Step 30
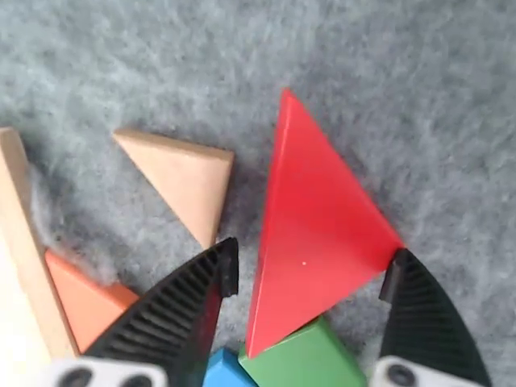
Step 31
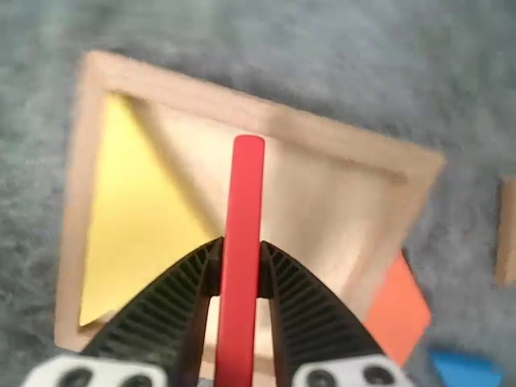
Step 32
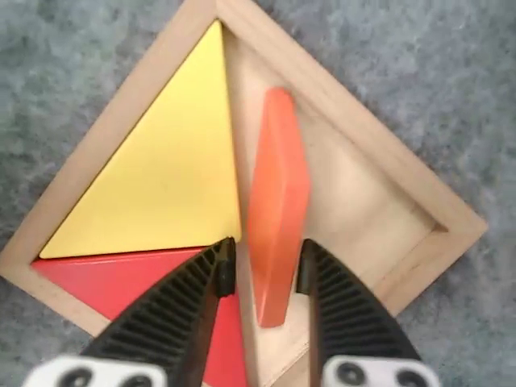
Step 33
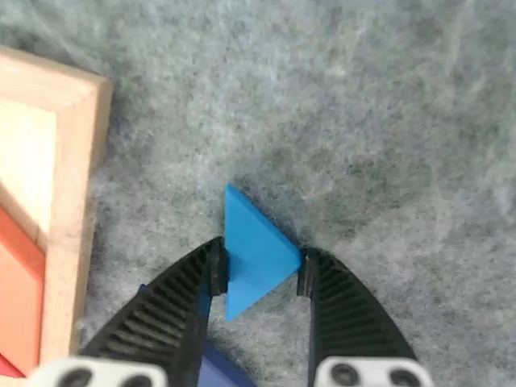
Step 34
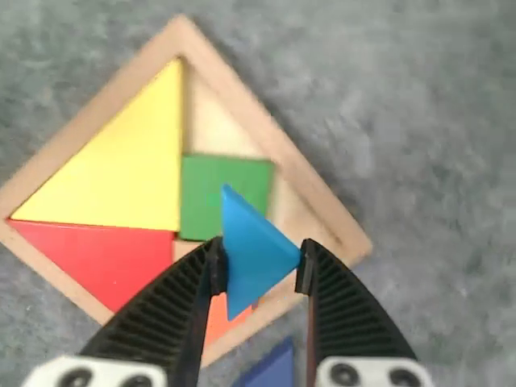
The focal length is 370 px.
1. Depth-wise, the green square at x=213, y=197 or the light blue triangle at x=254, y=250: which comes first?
The light blue triangle
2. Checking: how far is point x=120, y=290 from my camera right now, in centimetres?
16.6 cm
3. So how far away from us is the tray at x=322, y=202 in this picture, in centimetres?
15.8 cm
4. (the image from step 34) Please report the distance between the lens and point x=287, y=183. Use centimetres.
16.0 cm
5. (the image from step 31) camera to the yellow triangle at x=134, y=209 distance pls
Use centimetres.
14.1 cm
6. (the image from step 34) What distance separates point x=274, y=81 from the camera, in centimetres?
14.8 cm
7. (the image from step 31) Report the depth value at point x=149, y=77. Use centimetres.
12.1 cm
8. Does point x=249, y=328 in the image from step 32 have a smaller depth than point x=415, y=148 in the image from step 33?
No
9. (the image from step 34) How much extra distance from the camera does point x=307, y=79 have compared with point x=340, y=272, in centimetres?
4.3 cm
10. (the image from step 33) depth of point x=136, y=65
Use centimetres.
9.8 cm
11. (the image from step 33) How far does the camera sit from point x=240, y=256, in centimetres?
11.2 cm
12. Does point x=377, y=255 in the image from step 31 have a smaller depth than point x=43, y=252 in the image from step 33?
No
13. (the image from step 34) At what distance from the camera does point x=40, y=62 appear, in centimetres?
14.3 cm
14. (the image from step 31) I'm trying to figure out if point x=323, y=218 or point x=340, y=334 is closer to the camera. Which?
Point x=340, y=334
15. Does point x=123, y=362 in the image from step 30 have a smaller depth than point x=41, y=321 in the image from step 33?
Yes
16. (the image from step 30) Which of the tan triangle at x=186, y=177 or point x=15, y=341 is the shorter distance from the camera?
The tan triangle at x=186, y=177
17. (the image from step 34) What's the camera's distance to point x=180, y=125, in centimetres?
14.5 cm
